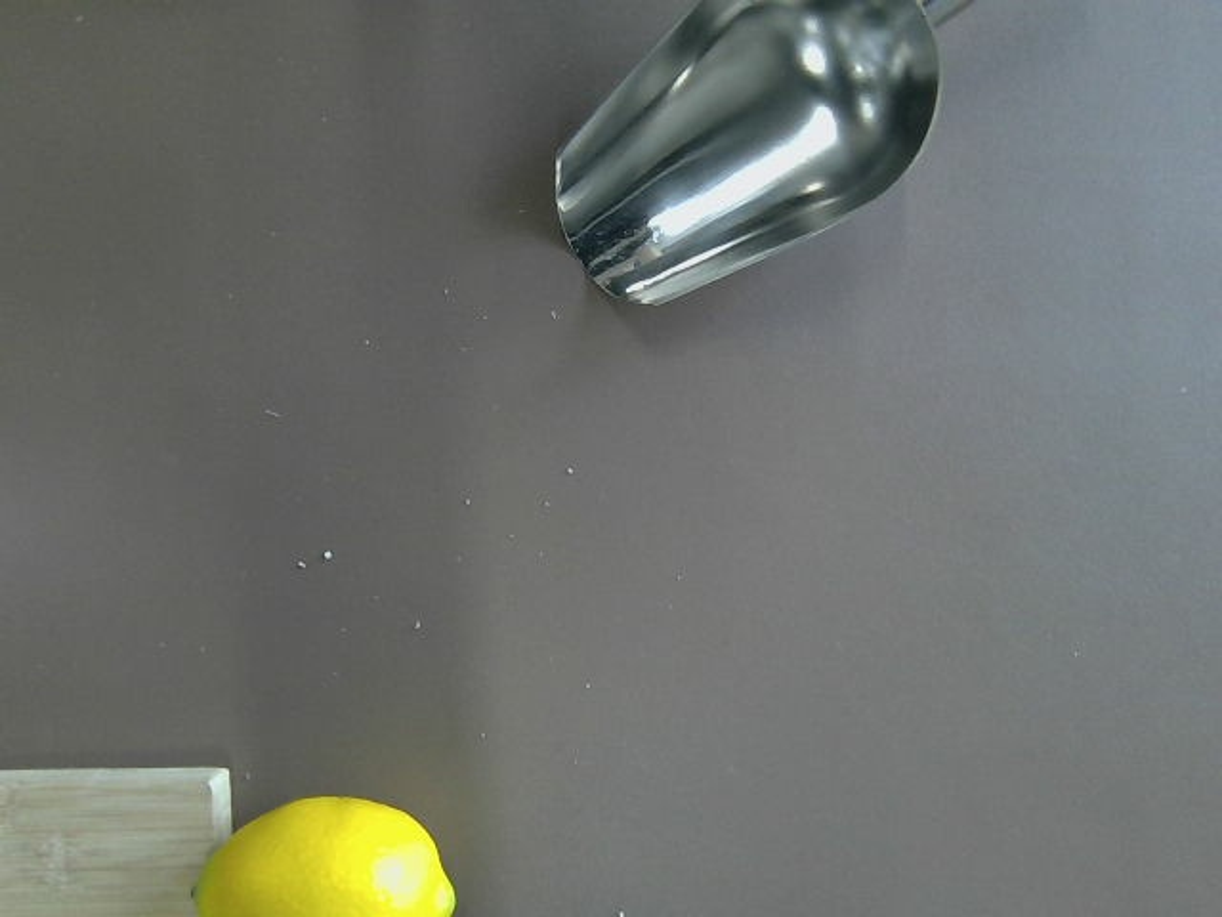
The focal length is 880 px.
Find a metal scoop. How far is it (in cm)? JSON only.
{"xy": [755, 144], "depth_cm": 33.4}
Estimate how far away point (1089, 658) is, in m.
0.365
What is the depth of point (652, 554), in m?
0.360
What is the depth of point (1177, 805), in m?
0.367
